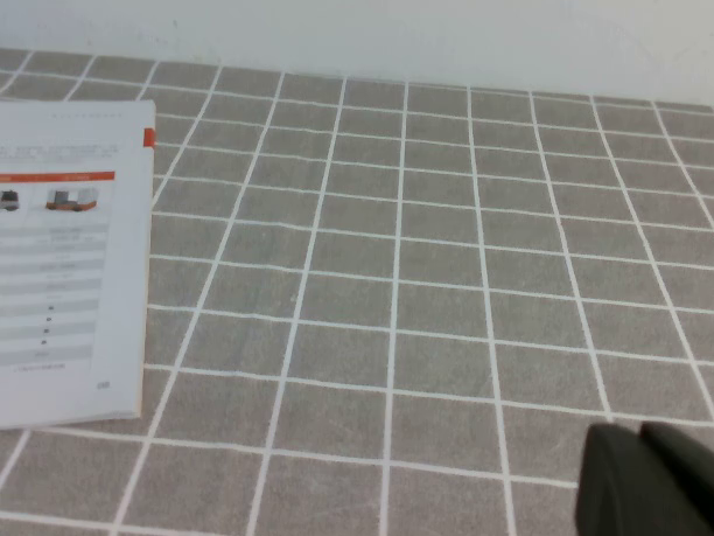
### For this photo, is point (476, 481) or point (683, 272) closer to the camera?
point (476, 481)

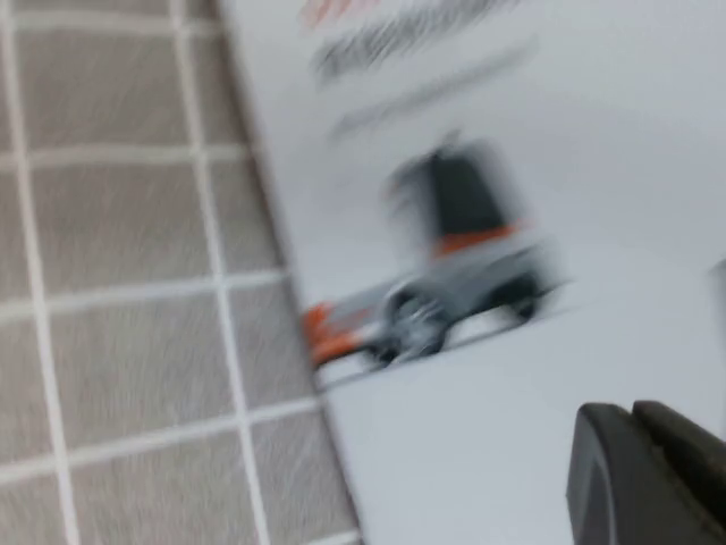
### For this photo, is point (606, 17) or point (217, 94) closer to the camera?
point (217, 94)

